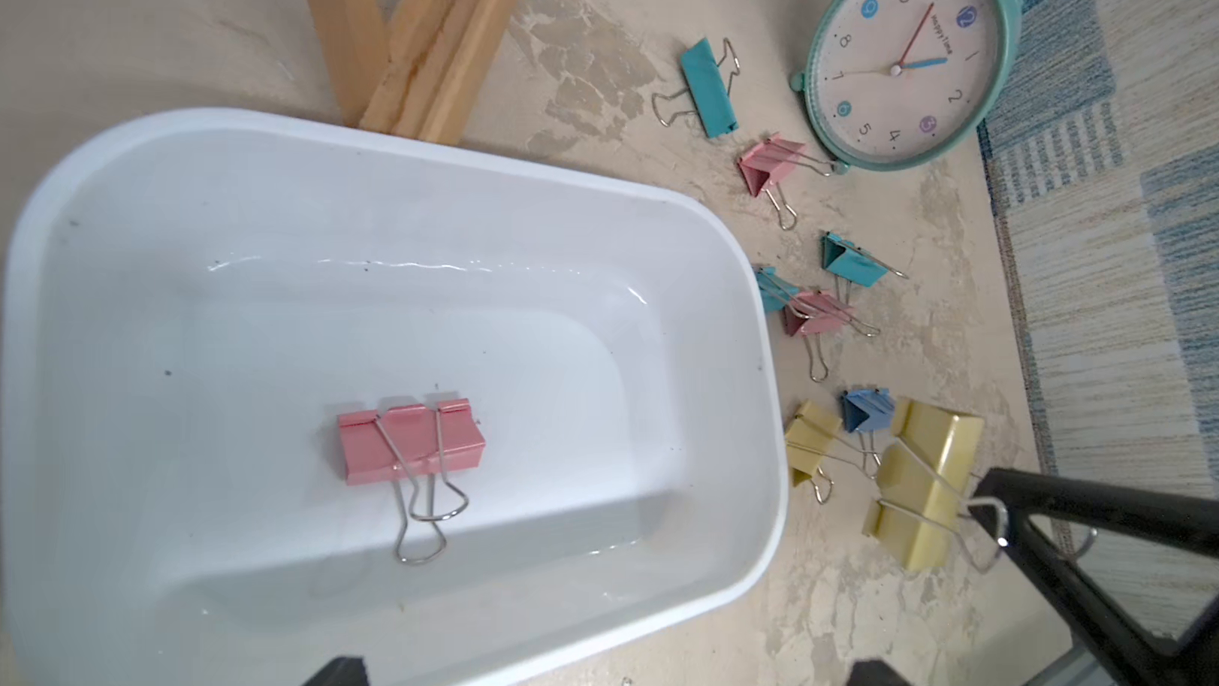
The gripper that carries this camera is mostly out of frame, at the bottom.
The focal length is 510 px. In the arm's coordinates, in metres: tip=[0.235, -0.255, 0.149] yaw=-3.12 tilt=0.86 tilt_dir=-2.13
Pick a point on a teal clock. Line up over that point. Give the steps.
Teal clock: pixel (906, 60)
Where the gripper would land: (442, 596)
Error right in the picture ≈ 0.261 m
Error up in the picture ≈ 0.302 m
Picture right, in the arm's axes = (cos(yaw), sin(yaw)) = (cos(-3.12), sin(-3.12)) = (-1.000, -0.022)
Picture up, in the arm's axes = (-sin(yaw), cos(yaw)) = (0.022, -1.000)
Move = error right * picture right + error up * picture up = 0.261 * (-1.000, -0.022) + 0.302 * (0.022, -1.000) = (-0.254, -0.308) m
Target = tip + move = (0.235, -0.255) + (-0.254, -0.308) = (-0.019, -0.563) m
Distance to move = sqrt((-0.254)^2 + (-0.308)^2) = 0.399 m
Already lined up (within 0.02 m)? 0.399 >= 0.02, so no
